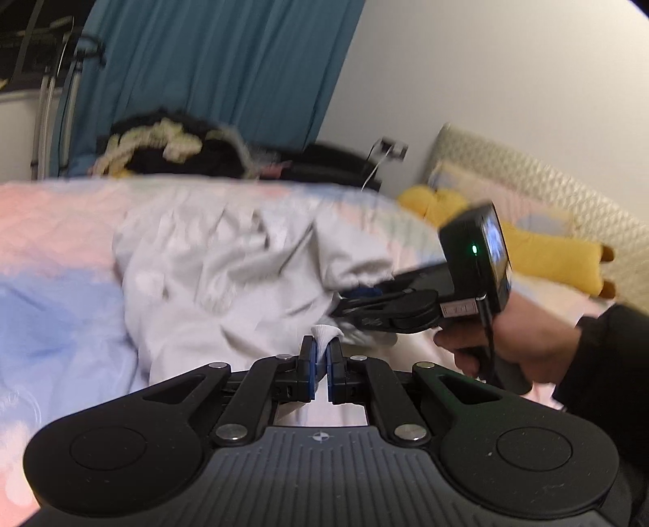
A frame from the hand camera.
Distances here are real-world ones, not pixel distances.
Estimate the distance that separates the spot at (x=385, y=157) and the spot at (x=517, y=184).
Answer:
0.80m
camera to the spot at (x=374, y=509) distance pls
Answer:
0.04m
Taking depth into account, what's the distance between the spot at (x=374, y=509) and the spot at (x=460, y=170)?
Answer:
1.46m
